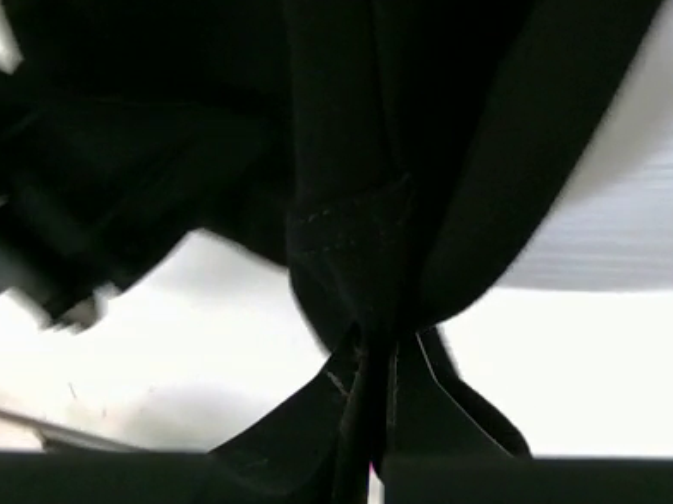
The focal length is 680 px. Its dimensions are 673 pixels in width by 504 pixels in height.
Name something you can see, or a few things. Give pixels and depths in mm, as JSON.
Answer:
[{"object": "clothing", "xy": [363, 47], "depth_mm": 125}]

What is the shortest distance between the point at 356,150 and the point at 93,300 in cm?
13.7

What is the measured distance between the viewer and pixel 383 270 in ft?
0.408

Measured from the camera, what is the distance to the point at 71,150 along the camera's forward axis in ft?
0.751

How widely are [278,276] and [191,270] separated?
6.4cm

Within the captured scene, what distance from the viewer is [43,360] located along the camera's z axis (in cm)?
58.9

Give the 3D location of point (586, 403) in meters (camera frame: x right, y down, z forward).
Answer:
(0.102, 0.063, 0.267)

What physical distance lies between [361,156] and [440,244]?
0.025m

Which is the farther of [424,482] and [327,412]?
[327,412]

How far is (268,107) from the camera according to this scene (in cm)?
25.6

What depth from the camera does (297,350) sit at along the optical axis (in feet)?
1.184

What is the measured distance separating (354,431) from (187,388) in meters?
0.399

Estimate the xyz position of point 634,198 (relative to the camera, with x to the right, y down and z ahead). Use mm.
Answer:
(93, -17, 201)

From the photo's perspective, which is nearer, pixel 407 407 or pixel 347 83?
pixel 407 407

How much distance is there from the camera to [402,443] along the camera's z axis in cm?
8.1

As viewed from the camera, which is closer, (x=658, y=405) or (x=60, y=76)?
(x=658, y=405)

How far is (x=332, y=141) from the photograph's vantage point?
12.5 cm

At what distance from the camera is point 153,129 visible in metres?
0.242
